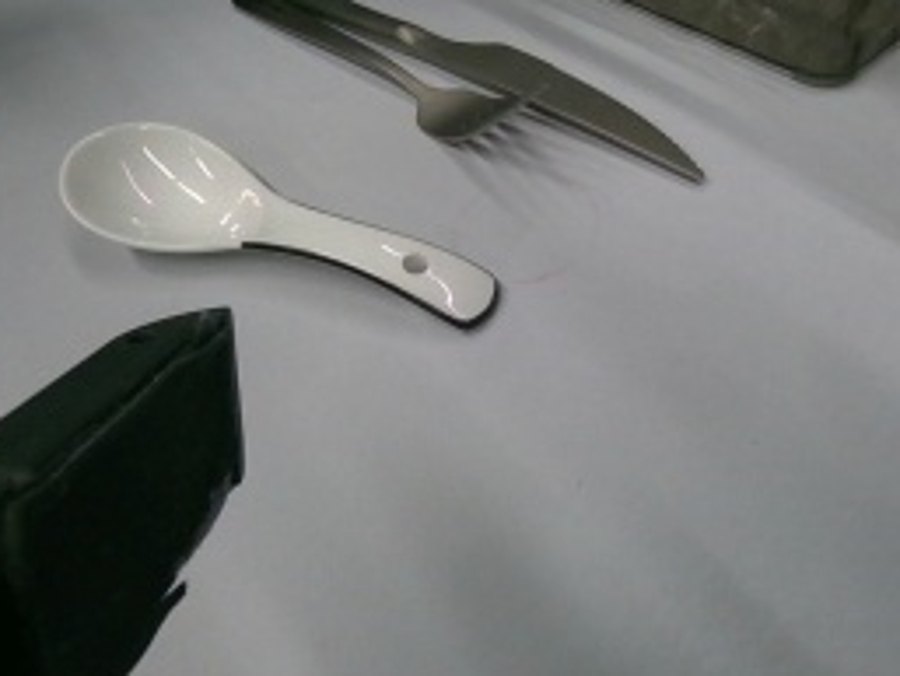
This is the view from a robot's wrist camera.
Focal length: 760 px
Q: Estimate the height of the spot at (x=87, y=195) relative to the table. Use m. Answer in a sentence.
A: It's 0.018 meters up.
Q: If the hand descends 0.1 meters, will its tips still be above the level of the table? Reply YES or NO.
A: NO
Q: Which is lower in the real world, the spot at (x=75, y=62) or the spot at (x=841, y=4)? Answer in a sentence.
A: The spot at (x=75, y=62) is lower.
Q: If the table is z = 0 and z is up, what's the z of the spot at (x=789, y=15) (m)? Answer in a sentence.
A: It's 0.018 meters up.
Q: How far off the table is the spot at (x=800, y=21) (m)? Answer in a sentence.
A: It's 0.018 meters up.
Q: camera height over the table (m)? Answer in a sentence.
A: It's 0.140 meters up.
